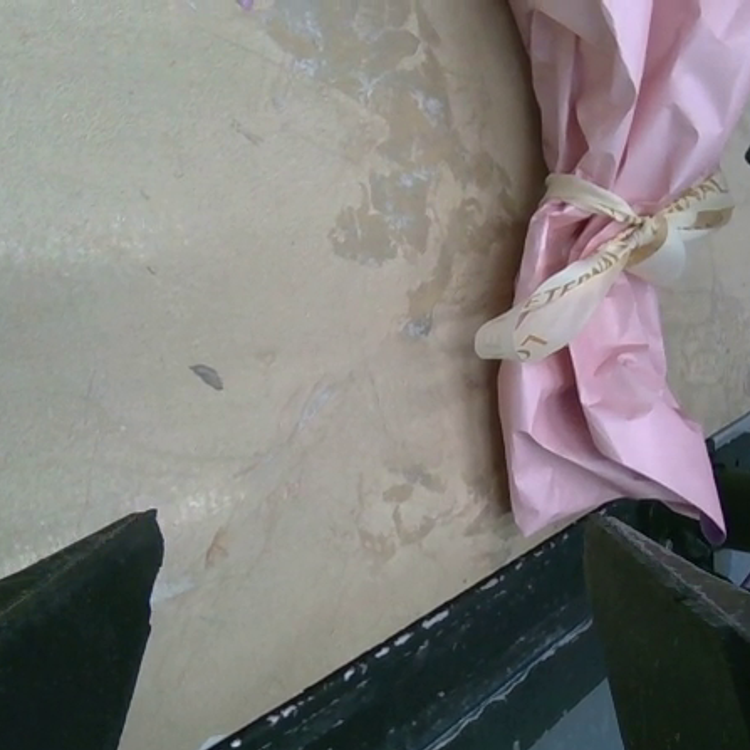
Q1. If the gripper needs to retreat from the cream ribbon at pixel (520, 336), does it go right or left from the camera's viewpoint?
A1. Left.

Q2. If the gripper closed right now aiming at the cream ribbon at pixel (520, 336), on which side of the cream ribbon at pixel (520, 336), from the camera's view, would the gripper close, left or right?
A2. Left.

